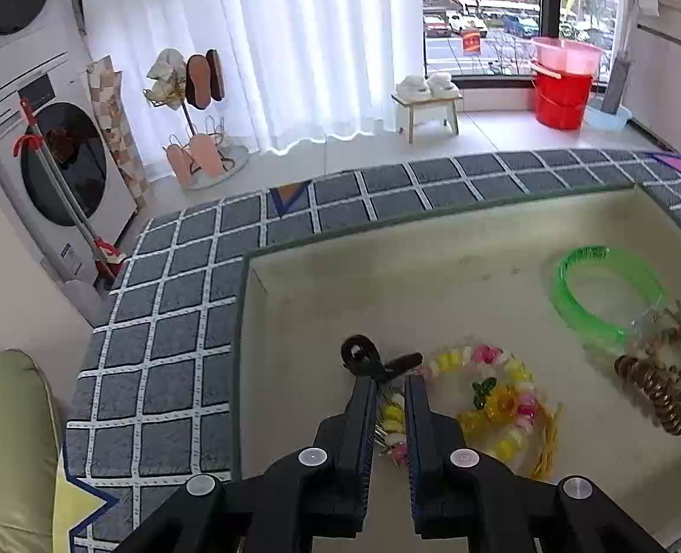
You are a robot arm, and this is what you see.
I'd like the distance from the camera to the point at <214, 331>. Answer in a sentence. Seen from the camera, the point at <214, 331> lies at a depth of 0.22 m.
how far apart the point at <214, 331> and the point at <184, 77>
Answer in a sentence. The vector from the point at <214, 331> to the point at <184, 77> has a length of 1.51 m.
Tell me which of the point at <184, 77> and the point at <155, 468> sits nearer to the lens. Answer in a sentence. In the comparison between the point at <184, 77> and the point at <155, 468>, the closer to the camera is the point at <155, 468>.
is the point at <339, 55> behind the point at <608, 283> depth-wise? yes
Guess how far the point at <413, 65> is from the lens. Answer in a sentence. Relative to the camera, the point at <413, 65> sits at a depth of 1.47 m.
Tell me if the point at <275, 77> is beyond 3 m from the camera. no
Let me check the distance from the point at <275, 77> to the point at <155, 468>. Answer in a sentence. A straight line from the point at <275, 77> to the point at <155, 468> would be 1.66 m long.
